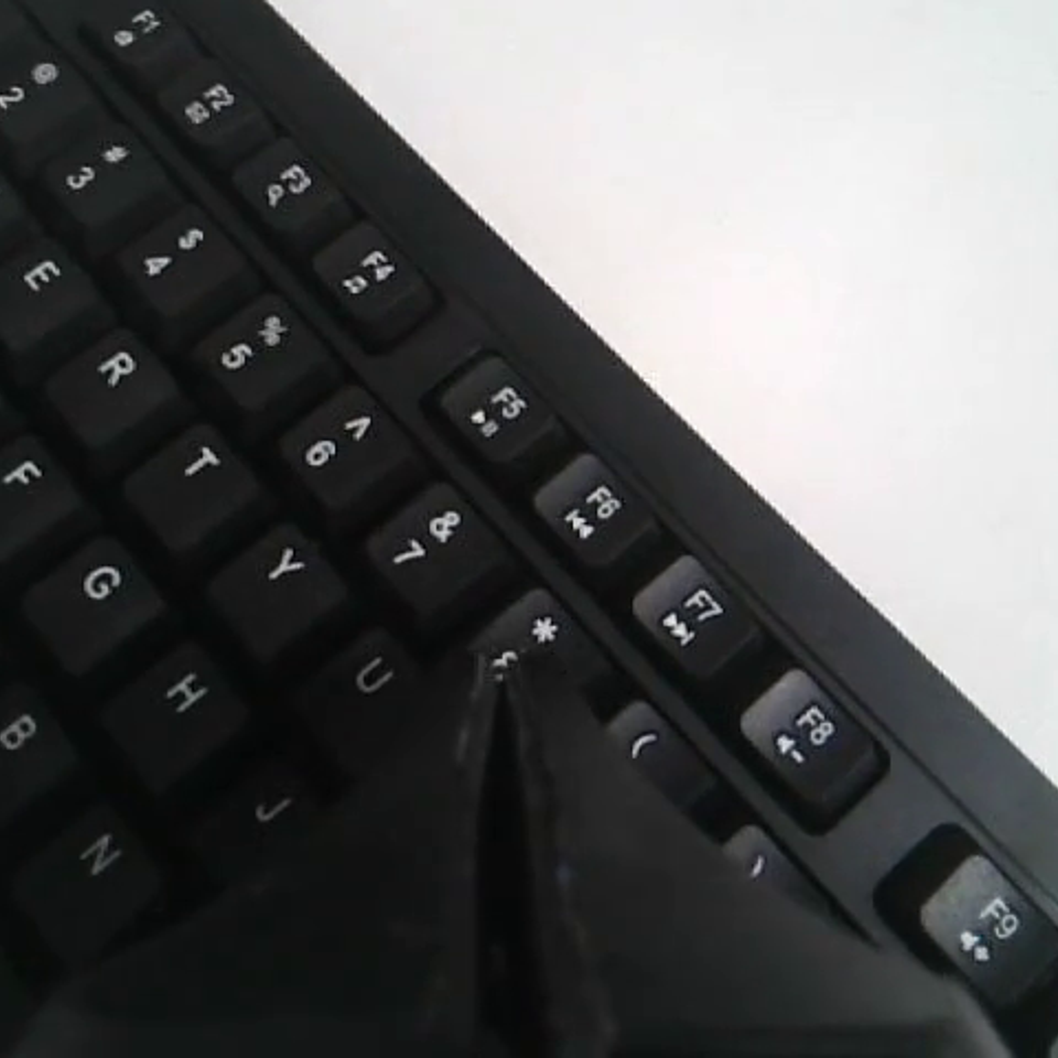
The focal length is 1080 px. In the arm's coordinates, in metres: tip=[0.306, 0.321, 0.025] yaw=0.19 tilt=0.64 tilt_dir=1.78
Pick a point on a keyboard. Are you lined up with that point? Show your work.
Keyboard: pixel (47, 441)
Going straight down, the gripper lands at: (495, 789)
Offset right in the picture ≈ -0.063 m
Offset up in the picture ≈ 0.046 m
Picture right, in the arm's axes = (cos(yaw), sin(yaw)) = (cos(0.19), sin(0.19)) = (0.982, 0.189)
Picture up, in the arm's axes = (-sin(yaw), cos(yaw)) = (-0.189, 0.982)
Move = offset right × picture right + offset up × picture up = -0.063 × (0.982, 0.189) + 0.046 × (-0.189, 0.982) = (-0.071, 0.033) m
Goal = tip + move = (0.306, 0.321) + (-0.071, 0.033) = (0.235, 0.354) m
Distance to move = √((-0.071)² + 0.033²) = 0.078 m
Lined up (within 0.02 m)? 0.078 ≥ 0.02, so no
